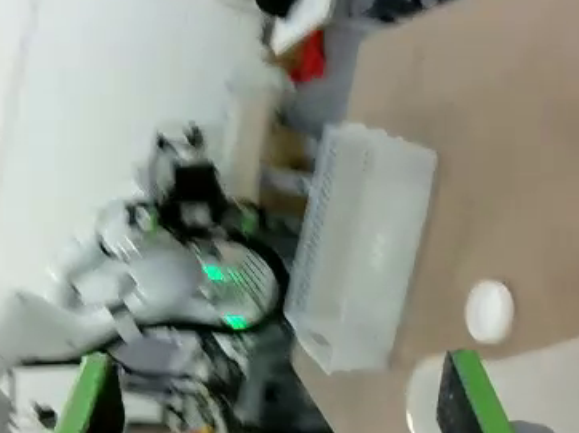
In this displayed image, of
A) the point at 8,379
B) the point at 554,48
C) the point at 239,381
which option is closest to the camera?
the point at 554,48

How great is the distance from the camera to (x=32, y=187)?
3883 millimetres

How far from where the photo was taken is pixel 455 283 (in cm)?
56.7

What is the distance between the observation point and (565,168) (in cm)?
43.1

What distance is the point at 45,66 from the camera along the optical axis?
3.779 metres

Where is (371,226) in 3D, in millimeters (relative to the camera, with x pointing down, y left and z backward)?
(11, -90, -630)

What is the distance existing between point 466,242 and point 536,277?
0.120m

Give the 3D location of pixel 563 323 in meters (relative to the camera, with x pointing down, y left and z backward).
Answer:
(0.082, -0.209, -0.402)

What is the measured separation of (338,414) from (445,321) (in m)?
0.292

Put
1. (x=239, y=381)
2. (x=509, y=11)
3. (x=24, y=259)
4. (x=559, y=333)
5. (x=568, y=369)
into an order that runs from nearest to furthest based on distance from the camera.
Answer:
1. (x=568, y=369)
2. (x=559, y=333)
3. (x=509, y=11)
4. (x=239, y=381)
5. (x=24, y=259)

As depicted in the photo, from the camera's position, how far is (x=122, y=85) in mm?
3990

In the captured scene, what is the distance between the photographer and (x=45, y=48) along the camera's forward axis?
3.761 m

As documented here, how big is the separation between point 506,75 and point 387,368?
361 mm

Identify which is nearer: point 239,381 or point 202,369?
point 239,381

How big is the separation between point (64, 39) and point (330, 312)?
3.675 metres

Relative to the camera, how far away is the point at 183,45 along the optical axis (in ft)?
13.448

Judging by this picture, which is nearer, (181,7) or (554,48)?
(554,48)

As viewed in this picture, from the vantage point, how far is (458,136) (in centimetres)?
60.1

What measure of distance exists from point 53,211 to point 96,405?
165.01 inches

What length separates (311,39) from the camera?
4.205 meters

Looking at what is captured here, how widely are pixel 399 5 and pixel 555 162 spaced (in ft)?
6.866

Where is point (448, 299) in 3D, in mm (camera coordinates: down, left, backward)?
(85, -162, -570)

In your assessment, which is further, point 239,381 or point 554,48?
point 239,381
